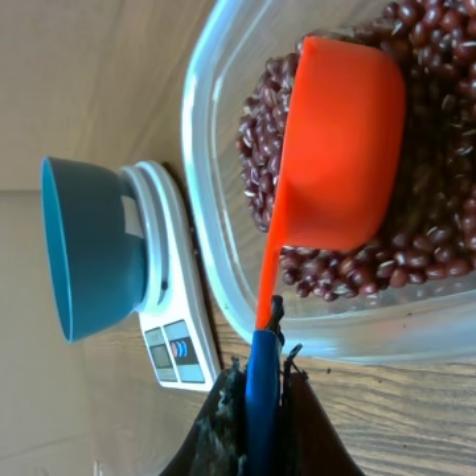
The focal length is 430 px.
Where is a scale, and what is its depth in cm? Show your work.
Position in the image: (172, 310)
Endpoints: (141, 163), (188, 389)
Size in pixels = √((188 - 141)² + (389 - 163)²) = 231 px
Real size ≈ 21.2 cm
Depth = focal length × real size / size in pixels = 430 × 21.2 / 231 = 39.5 cm
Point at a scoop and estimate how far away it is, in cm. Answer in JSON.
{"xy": [349, 93], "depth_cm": 11.3}
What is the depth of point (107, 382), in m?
0.80
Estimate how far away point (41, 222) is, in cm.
106.3
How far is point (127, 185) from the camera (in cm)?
37.3
